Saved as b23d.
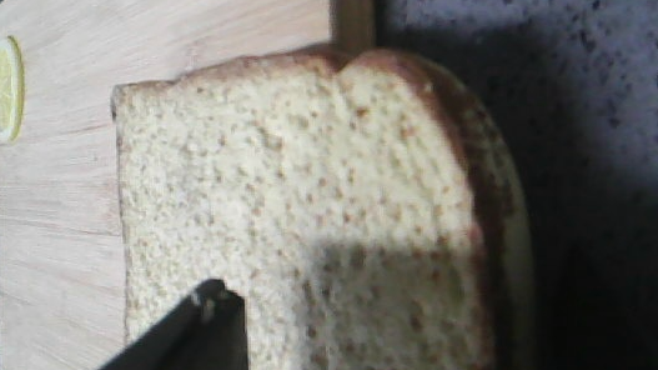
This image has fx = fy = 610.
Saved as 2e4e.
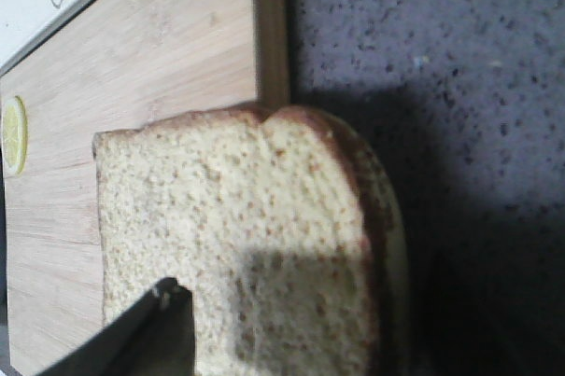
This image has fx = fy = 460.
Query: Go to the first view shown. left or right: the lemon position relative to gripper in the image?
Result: Left
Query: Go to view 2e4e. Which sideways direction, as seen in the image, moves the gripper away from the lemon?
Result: Right
